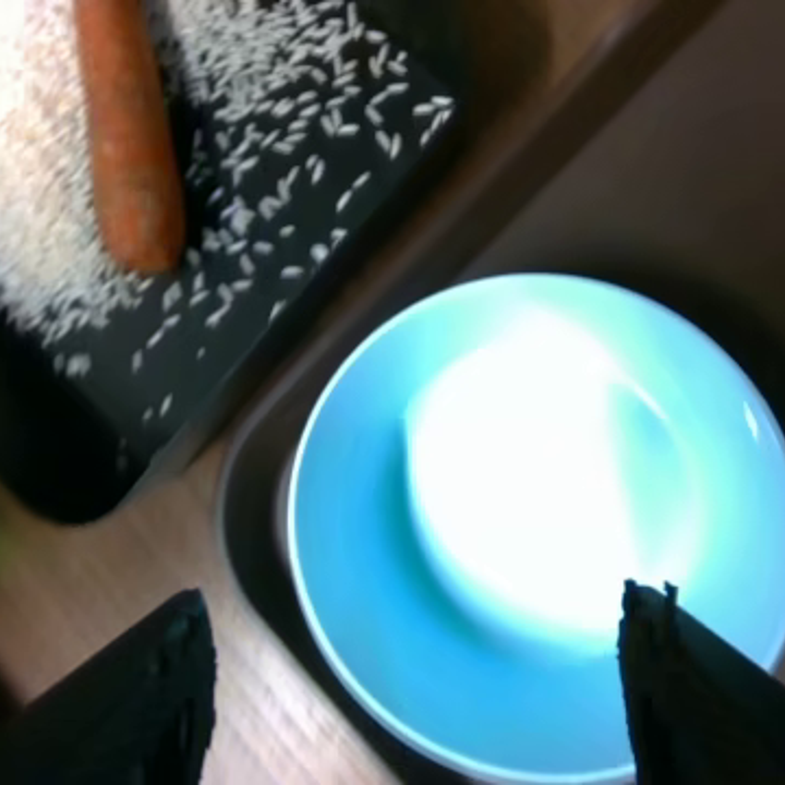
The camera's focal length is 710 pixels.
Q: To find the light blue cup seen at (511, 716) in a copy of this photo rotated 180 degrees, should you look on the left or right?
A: left
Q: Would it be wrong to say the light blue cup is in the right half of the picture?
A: no
